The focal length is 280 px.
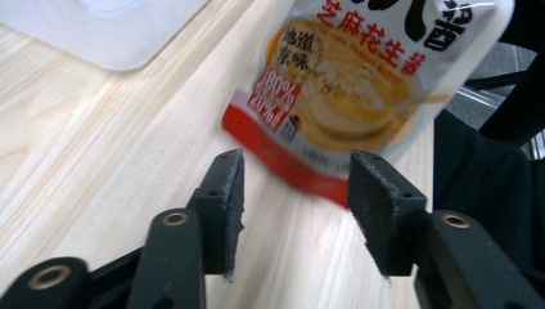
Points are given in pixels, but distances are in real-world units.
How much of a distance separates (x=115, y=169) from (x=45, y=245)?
0.153ft

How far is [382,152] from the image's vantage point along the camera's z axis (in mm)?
136

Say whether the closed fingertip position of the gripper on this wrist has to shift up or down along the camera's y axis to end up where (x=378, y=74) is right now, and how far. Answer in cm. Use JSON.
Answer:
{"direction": "up", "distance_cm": 4.4}

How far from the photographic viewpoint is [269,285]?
140 millimetres

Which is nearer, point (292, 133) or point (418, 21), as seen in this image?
point (418, 21)

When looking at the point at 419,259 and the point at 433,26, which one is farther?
the point at 433,26

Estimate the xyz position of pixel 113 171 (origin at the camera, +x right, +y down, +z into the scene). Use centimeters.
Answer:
(-8.8, 1.0, 15.4)

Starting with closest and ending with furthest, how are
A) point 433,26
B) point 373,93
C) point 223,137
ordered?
point 433,26 < point 373,93 < point 223,137

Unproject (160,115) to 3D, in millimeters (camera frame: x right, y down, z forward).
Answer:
(-72, -25, 177)

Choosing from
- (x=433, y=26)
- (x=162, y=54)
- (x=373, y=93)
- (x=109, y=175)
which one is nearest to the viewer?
(x=433, y=26)

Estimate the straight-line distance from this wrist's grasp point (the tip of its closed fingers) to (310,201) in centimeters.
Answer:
5.8

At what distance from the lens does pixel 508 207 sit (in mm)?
249

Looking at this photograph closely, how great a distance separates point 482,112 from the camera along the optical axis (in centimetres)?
111.4

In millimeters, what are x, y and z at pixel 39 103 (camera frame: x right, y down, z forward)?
(-140, -31, 166)

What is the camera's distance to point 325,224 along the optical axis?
16.0 centimetres

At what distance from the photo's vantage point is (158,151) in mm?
165

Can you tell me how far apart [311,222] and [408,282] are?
6.1cm

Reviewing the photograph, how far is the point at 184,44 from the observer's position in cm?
21.1

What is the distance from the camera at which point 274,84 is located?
0.156 metres

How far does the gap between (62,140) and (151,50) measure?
0.085 m

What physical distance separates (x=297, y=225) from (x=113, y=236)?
3.75 inches

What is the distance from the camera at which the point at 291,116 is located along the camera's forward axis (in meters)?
0.155

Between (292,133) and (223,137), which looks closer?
(292,133)

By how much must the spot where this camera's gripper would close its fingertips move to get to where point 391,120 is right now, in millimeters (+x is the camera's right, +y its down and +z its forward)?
(46, -23, 17)

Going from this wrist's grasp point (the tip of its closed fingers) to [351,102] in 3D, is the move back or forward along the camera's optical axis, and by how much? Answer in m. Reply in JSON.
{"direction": "forward", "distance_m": 0.023}

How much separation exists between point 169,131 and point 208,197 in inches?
4.46

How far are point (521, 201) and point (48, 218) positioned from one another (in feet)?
1.167
